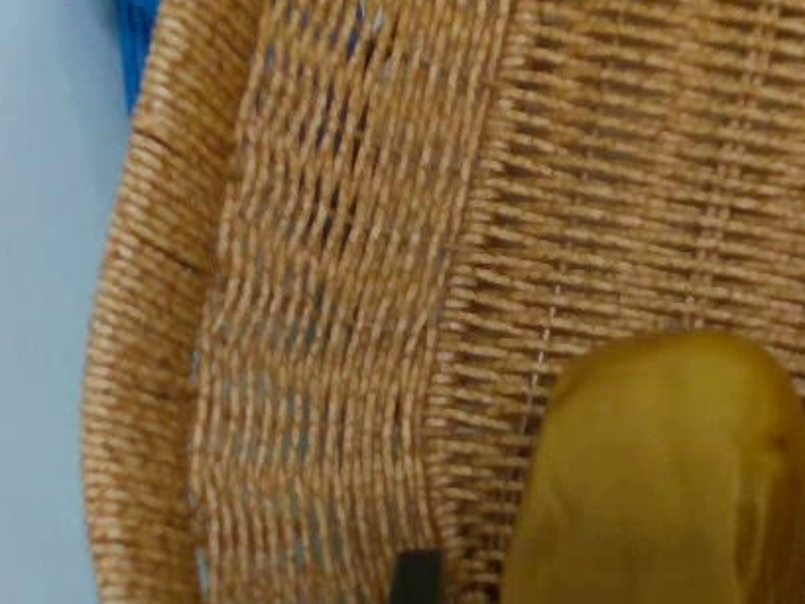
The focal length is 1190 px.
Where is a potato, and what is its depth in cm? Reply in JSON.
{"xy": [664, 545], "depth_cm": 21.4}
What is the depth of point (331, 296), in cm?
27.4
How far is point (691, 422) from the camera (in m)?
0.216
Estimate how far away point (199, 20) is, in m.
0.244
